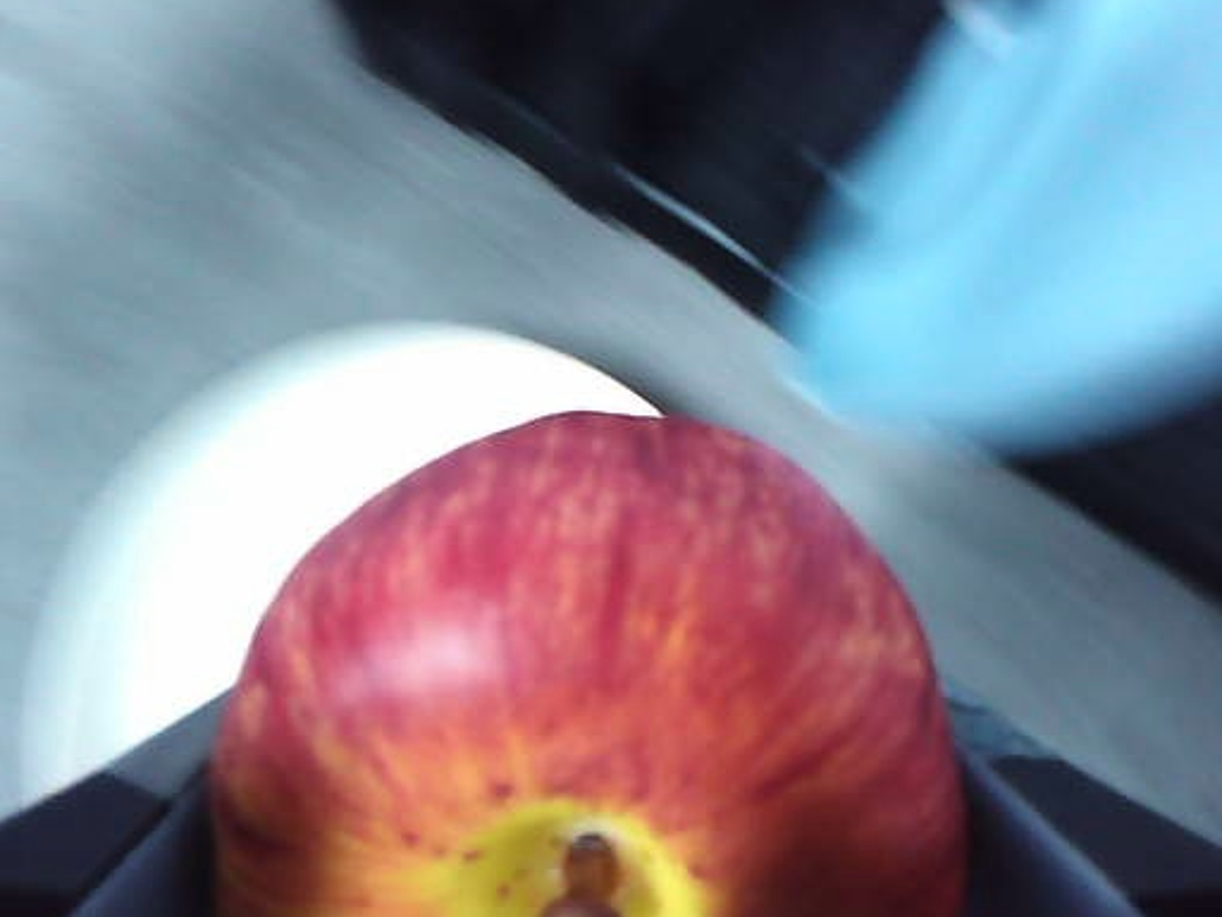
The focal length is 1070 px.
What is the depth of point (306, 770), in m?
0.09
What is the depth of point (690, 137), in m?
0.31
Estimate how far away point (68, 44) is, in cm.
37.8
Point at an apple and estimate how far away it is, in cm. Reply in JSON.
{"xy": [602, 629], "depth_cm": 8.4}
